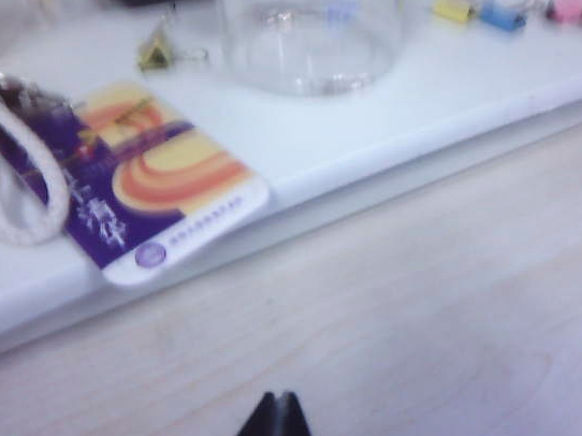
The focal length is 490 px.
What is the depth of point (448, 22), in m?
0.31
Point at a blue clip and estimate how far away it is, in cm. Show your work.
Pixel: (506, 17)
Edges: (479, 9), (524, 24)
Apparent size = √((524 − 479)² + (24 − 9)²) = 47 px
Actual size ≈ 2.9 cm
Distance = focal length × actual size ÷ apparent size = 490 × 2.9 ÷ 47 = 30.2 cm
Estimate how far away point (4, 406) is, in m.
0.20
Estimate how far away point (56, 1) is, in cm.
29.7
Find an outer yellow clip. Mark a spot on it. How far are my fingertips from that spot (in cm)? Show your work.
Where the fingertips would meet: at (282, 407), depth ≈ 9.5 cm
Outer yellow clip: at (455, 9), depth ≈ 30.5 cm
Forward = object depth − fingertip depth = 30.5 − 9.5 = 21.0 cm
Right of the fingertips ≈ 8.7 cm
Down from the fingertips ≈ -16.4 cm
Total distance = √(forward² + right² + down²) = √(21.0² + 8.7² + (-16.4)²) = 28.0 cm
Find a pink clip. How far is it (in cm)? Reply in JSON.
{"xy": [568, 6], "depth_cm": 30.4}
